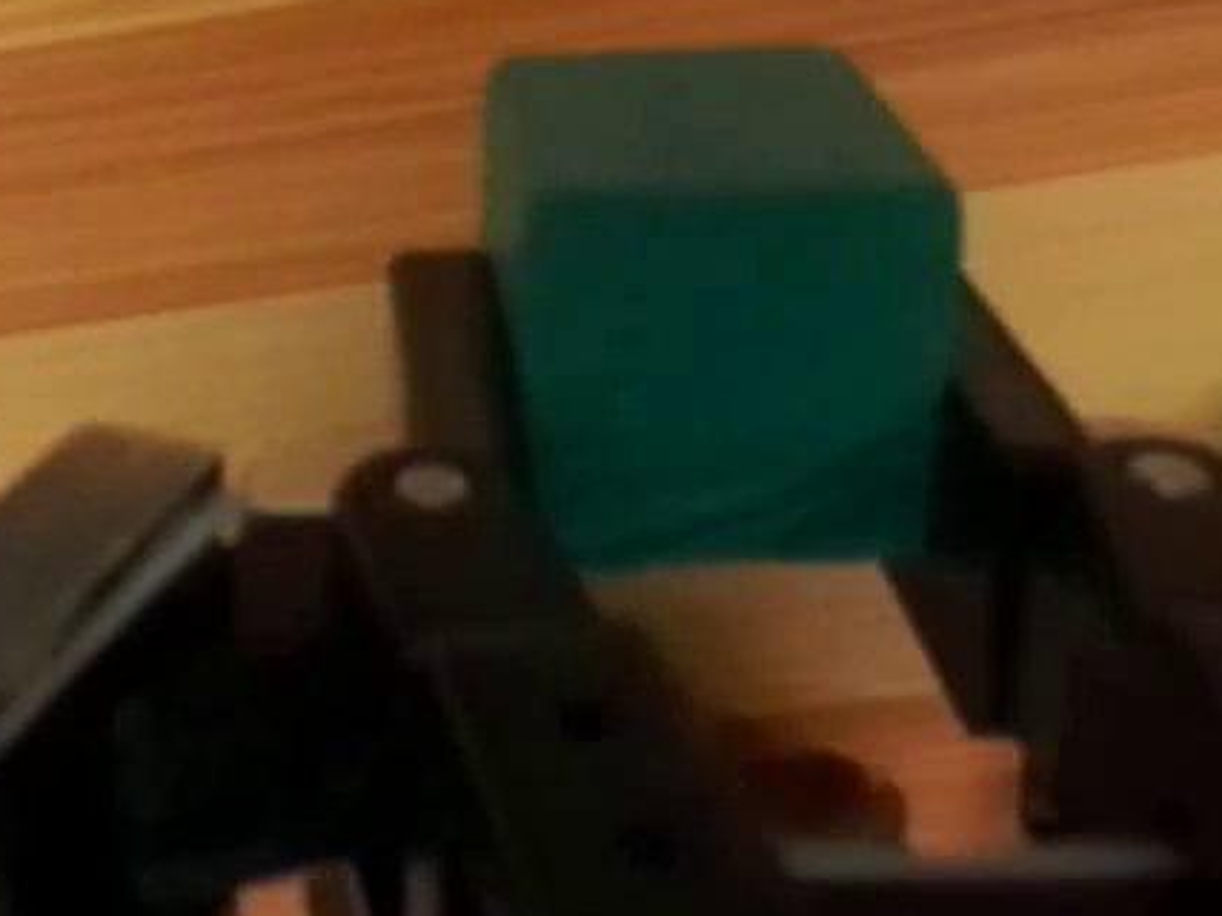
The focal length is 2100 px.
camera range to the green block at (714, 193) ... 14 cm.
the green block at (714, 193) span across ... 3 cm.
